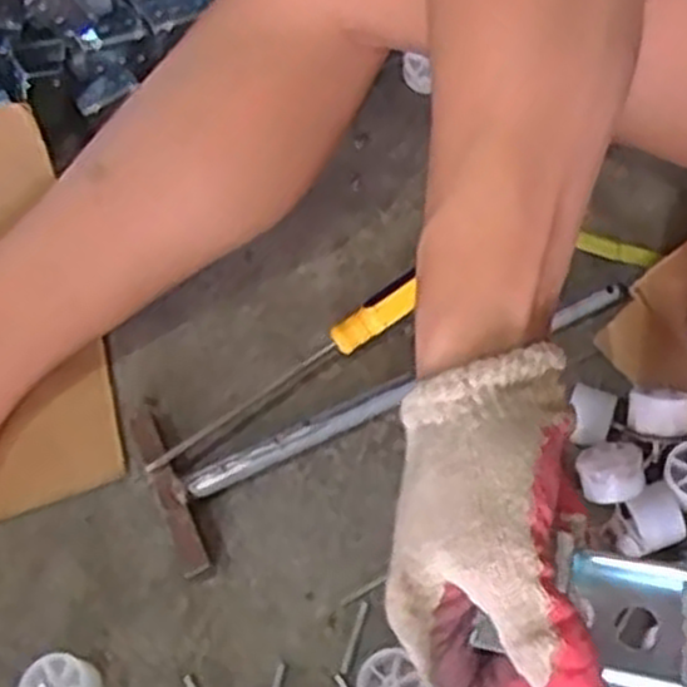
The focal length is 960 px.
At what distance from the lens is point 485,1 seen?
14.02 inches

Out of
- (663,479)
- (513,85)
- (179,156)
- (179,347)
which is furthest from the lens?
(179,347)

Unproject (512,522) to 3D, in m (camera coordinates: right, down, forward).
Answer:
(0.055, 0.057, 0.309)

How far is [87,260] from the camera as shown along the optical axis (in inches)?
22.75

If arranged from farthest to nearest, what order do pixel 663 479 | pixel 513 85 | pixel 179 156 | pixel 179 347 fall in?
1. pixel 179 347
2. pixel 179 156
3. pixel 663 479
4. pixel 513 85

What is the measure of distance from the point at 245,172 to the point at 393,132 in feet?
0.462

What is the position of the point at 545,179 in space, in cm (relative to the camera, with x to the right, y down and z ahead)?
(7.7, -6.2, 35.4)

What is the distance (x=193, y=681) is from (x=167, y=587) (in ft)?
0.172

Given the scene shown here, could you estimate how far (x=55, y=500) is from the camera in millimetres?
603

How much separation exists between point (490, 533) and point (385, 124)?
0.427 meters

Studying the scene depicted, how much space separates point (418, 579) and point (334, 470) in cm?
23.7

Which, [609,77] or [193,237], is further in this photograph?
[193,237]

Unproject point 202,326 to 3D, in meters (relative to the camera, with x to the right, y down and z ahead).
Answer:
(-0.089, -0.012, 0.637)

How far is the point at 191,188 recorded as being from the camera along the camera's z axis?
0.570 meters

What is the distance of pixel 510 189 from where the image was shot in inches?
13.75

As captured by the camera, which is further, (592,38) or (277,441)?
(277,441)

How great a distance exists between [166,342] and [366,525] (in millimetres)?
181

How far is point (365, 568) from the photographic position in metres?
0.548

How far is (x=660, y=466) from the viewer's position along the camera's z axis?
1.737ft

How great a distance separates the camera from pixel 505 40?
1.151 ft

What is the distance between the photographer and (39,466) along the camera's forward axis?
612 mm

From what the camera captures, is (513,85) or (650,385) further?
(650,385)

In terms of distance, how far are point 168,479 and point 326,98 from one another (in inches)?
9.54
